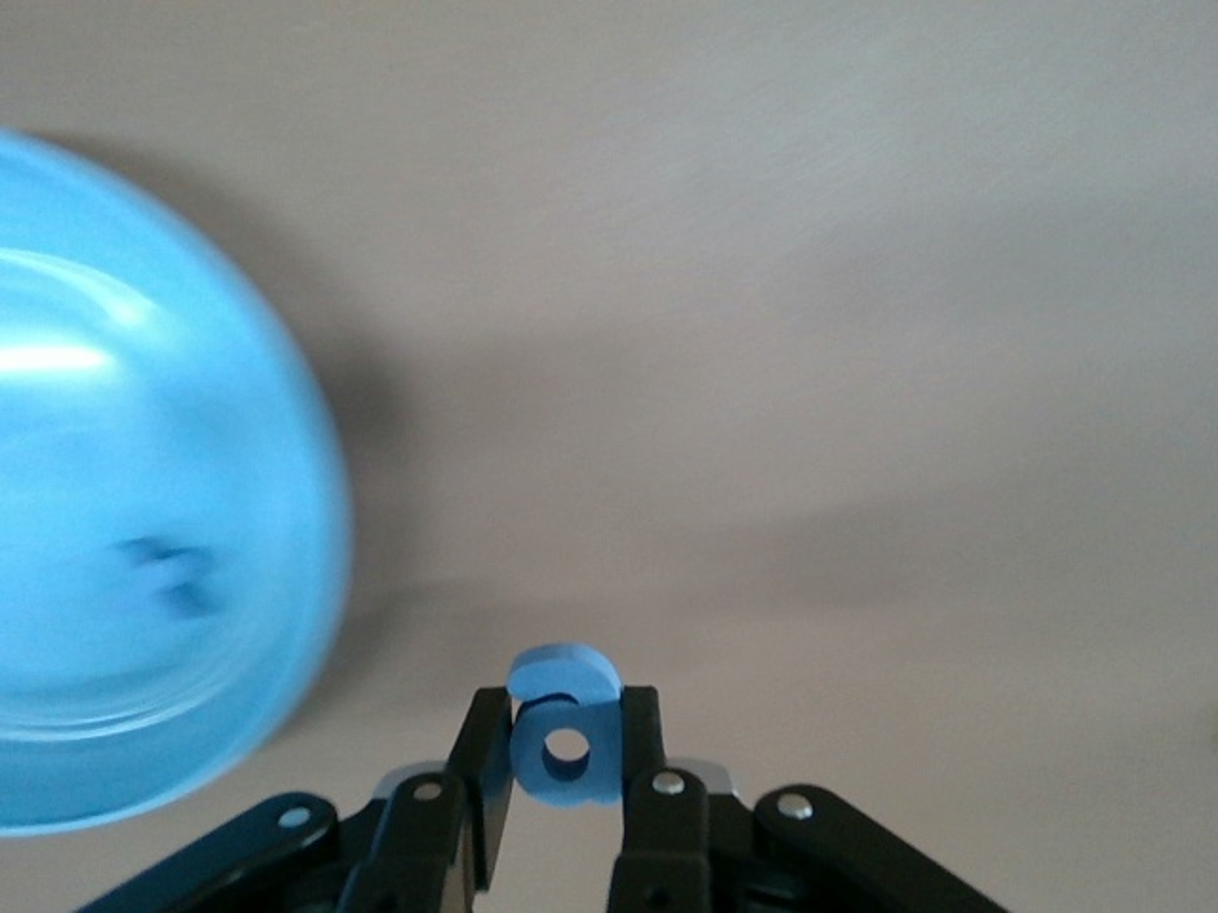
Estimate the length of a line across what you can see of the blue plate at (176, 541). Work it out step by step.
Real span ≈ 16.5 cm
Opposite edges: (175, 217), (175, 797)
Span in the image = 797 - 217 = 580 px
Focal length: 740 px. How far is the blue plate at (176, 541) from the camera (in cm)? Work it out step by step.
Distance = focal length · real span / span in the image = 740 · 16.5 / 580 = 21.1 cm
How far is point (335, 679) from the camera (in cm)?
24.1
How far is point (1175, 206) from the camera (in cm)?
22.2
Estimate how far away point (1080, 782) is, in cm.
27.0
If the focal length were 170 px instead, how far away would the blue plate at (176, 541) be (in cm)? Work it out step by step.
Distance = focal length · real span / span in the image = 170 · 16.5 / 580 = 4.8 cm
